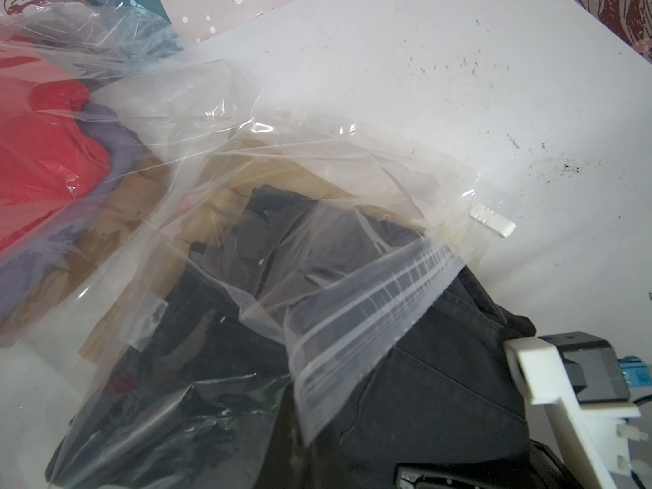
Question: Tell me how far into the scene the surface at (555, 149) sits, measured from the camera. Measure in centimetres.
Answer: 35.7

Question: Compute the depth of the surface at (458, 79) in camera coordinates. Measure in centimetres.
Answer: 38.7

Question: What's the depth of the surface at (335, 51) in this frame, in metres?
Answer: 0.401

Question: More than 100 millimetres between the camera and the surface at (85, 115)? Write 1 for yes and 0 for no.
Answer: 1

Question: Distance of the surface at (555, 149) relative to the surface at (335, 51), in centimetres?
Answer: 30.8

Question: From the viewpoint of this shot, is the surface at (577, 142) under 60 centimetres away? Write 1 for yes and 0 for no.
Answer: 1

